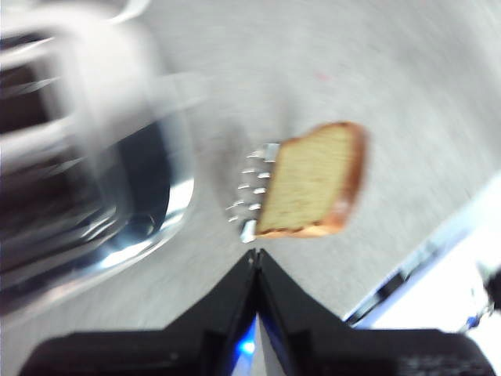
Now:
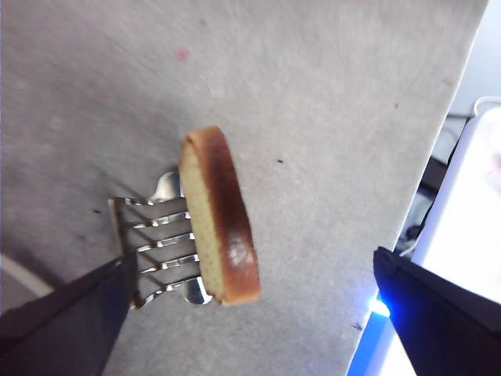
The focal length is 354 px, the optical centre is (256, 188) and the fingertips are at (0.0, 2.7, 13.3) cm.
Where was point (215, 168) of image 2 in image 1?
[361, 146]
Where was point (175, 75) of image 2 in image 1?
[310, 86]
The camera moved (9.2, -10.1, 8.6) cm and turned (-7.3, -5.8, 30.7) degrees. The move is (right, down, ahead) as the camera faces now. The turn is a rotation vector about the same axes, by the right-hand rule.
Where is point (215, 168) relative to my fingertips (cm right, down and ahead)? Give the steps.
In image 1: (361, 146)
Lens distortion: small
Corrected for the turn = (361, 146) rotated by (7.3, 5.8, -30.7) degrees = (352, 38)
Disparity in x = 352 - 215 = 137 px
Pixels from centre = 352 - 256 = 96 px
Depth = (focal length * move right - pixels from centre * move ahead) / disparity = (354 * 9.2 - 96 * 8.6) / 137 = (3256.8 - 825.6) / 137 = 2431.2 / 137 = 17.7 cm
Right of the camera = (x - centre x) * depth / focal length = (215 - 256) * 17.7 / 354 = -2.0 cm
Down from the camera = (y - centre y) * depth / focal length = (168 - 188) * 17.7 / 354 = -1.0 cm
Offset = (right, down, depth) - fingertips = (-2.0, -1.0, 17.7) - (0.0, 2.7, 13.3) = (-2.0, -3.7, 4.4) cm
Would the fingertips close on that exact spot? no
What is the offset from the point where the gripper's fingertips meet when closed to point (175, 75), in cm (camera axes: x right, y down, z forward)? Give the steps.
In image 1: (310, 86)
Lens distortion: small
Corrected for the turn = (310, 86) rotated by (7.3, 5.8, -30.7) degrees = (273, 11)
Disparity in x = 273 - 175 = 98 px
Pixels from centre = 273 - 256 = 17 px
Depth = (focal length * move right - pixels from centre * move ahead) / disparity = (354 * 9.2 - 17 * 8.6) / 98 = (3256.8 - 146.2) / 98 = 3110.6 / 98 = 31.7 cm
Right of the camera = (x - centre x) * depth / focal length = (175 - 256) * 31.7 / 354 = -7.3 cm
Down from the camera = (y - centre y) * depth / focal length = (75 - 188) * 31.7 / 354 = -10.1 cm
Offset = (right, down, depth) - fingertips = (-7.3, -10.1, 31.7) - (0.0, 2.7, 13.3) = (-7.3, -12.8, 18.4) cm
Would the fingertips close on that exact spot? no
